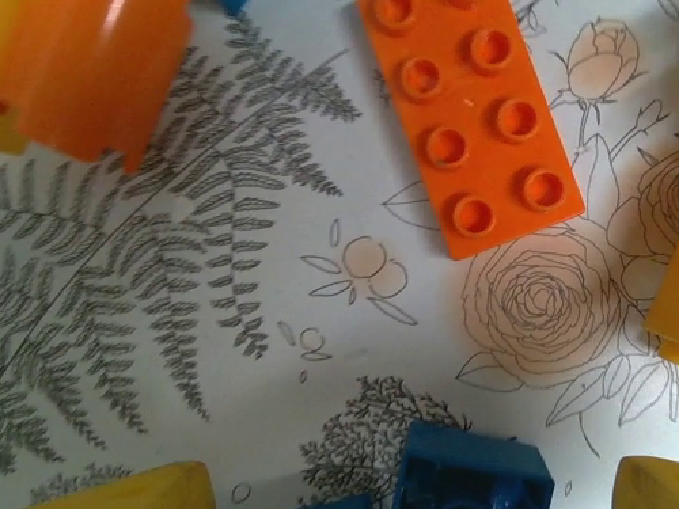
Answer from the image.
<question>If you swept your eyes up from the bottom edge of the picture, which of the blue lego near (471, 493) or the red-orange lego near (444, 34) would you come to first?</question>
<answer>The blue lego.</answer>
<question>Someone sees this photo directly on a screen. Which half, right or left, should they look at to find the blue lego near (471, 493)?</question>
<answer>Right.</answer>
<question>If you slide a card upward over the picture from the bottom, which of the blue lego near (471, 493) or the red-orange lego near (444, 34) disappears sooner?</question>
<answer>The blue lego.</answer>
